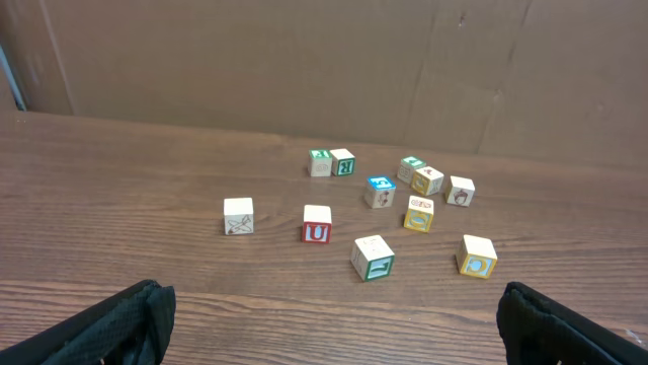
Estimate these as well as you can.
1. Looking at the picture, what's the actual width of the white-faced cube near (237,207)?
About 1.1 inches.
2. I want to know how far the owl cube near (476,252) is from the camera.
About 13.0 inches.
